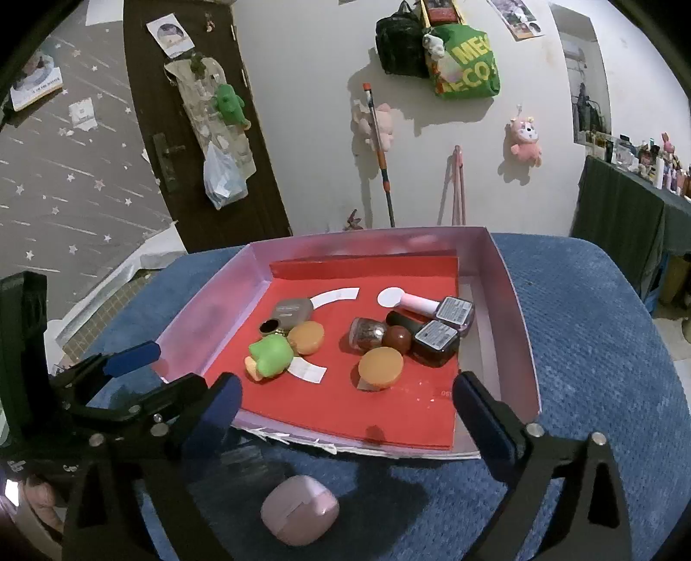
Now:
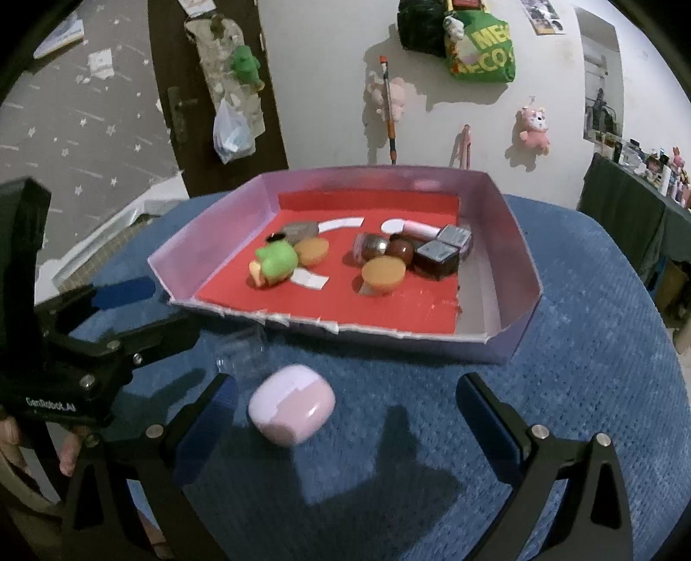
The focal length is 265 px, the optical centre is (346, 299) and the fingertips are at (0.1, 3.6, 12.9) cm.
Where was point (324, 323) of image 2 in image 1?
[322, 445]
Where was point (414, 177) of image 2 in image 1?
[409, 235]
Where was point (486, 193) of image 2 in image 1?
[485, 249]
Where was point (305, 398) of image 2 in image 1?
[311, 509]
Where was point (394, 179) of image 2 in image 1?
[388, 240]
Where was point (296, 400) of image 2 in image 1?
[304, 511]
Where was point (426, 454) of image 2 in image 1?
[424, 546]
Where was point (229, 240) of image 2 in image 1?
[224, 317]
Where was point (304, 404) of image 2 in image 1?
[311, 514]
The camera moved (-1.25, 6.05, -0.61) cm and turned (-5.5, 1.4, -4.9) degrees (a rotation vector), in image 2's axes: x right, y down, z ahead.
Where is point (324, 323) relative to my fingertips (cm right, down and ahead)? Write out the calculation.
In image 1: (322, 445)
Lens distortion: too large to triangulate
Estimated depth ≈ 16.0 cm
Right of the camera = (x − centre x) × depth / focal length = (324 − 346) × 16.0 / 265 = -1.3 cm
Down from the camera = (y − centre y) × depth / focal length = (323 − 299) × 16.0 / 265 = 1.4 cm
Offset = (right, down, depth) − fingertips = (-1.3, 1.4, 16.0) − (0.1, 3.6, 12.9) = (-1.4, -2.2, 3.1) cm
Would closing now pinch that exact spot? no
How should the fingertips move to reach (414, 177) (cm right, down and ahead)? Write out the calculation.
In image 1: (409, 235)
Lens distortion: too large to triangulate
Estimated depth ≈ 29.4 cm
Right of the camera ≈ 8.5 cm
Down from the camera ≈ -15.1 cm
Offset = (right, down, depth) − fingertips = (8.5, -15.1, 29.4) − (0.1, 3.6, 12.9) = (8.4, -18.7, 16.5) cm
Would closing now pinch that exact spot? no
